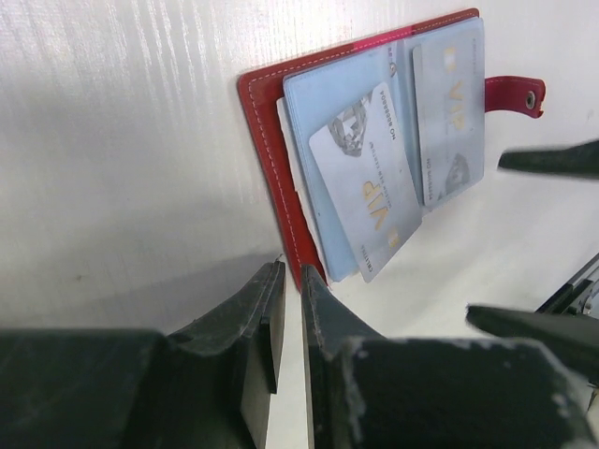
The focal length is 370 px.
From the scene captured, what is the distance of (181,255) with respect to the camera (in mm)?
145

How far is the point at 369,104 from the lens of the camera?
16.8 cm

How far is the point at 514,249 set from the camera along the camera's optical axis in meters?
0.326

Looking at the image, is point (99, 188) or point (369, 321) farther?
point (369, 321)

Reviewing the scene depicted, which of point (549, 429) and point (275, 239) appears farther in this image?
point (275, 239)

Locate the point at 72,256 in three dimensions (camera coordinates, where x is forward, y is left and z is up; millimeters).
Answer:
(123, 77, -9)

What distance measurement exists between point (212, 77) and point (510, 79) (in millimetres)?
185

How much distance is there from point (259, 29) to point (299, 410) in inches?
7.69

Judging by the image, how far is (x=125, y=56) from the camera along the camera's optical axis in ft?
0.379

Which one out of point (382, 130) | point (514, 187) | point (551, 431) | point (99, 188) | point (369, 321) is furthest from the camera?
point (514, 187)

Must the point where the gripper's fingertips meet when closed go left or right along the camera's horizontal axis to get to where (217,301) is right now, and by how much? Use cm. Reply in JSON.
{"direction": "left", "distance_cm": 3.0}

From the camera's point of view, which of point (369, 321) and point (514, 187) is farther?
point (514, 187)

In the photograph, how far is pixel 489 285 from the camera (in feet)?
1.029

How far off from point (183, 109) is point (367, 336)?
102 millimetres

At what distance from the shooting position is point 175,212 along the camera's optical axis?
13.9cm

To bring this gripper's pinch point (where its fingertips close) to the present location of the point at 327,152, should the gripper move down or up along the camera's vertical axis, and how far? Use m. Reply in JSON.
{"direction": "up", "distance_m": 0.051}

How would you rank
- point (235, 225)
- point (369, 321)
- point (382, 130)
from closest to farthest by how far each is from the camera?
point (235, 225) < point (382, 130) < point (369, 321)

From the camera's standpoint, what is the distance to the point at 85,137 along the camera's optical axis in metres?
0.116

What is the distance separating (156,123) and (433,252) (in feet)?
0.633

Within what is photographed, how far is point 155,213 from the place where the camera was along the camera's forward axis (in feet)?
0.442

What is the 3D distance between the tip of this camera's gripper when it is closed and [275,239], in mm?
21

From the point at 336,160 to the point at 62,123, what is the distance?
106 millimetres

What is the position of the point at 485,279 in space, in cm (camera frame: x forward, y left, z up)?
(30.4, -16.2, -4.2)

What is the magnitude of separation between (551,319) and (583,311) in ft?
1.472

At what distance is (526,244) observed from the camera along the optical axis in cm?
34.2

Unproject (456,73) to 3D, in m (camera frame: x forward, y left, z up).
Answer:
(0.203, -0.092, 0.090)

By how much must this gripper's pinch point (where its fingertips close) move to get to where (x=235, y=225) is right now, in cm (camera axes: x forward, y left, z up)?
(0.5, 2.2, 1.8)
